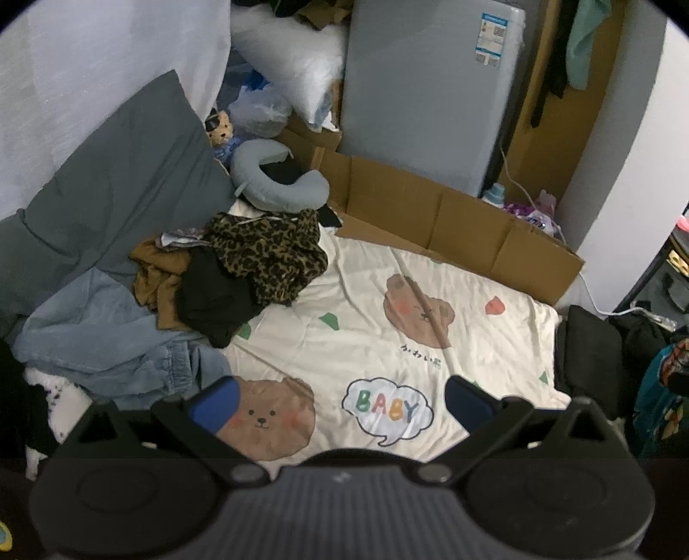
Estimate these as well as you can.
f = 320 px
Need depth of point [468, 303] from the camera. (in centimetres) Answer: 79.6 cm
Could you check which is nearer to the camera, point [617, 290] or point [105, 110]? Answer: Point [105, 110]
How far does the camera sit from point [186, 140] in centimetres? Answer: 63.5 cm
